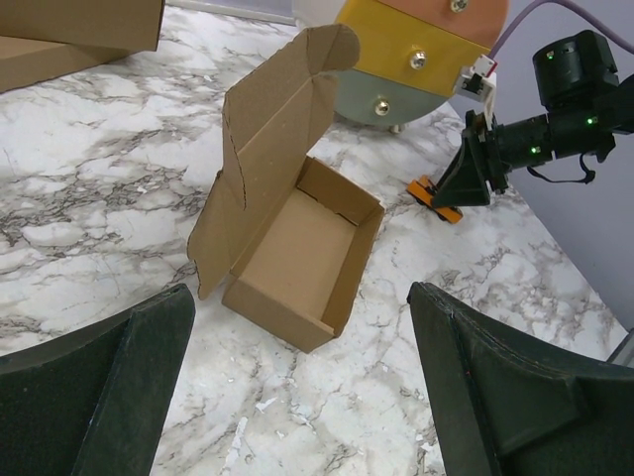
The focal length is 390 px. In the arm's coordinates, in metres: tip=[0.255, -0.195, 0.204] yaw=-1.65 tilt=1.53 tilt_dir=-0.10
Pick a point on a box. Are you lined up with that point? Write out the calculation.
Box: pixel (284, 225)
Going straight down, the gripper lands at: (198, 410)
Error right in the picture ≈ 0.057 m
Error up in the picture ≈ 0.194 m
Picture right, in the arm's axes = (cos(yaw), sin(yaw)) = (cos(-1.65), sin(-1.65)) = (-0.079, -0.997)
Picture up, in the arm's axes = (-sin(yaw), cos(yaw)) = (0.997, -0.079)
Move = error right * picture right + error up * picture up = 0.057 * (-0.079, -0.997) + 0.194 * (0.997, -0.079) = (0.189, -0.072) m
New position = tip + move = (0.255, -0.195) + (0.189, -0.072) = (0.444, -0.267) m
Length of the move = sqrt(0.189^2 + (-0.072)^2) = 0.202 m
Lined up (within 0.02 m)? 0.202 >= 0.02, so no
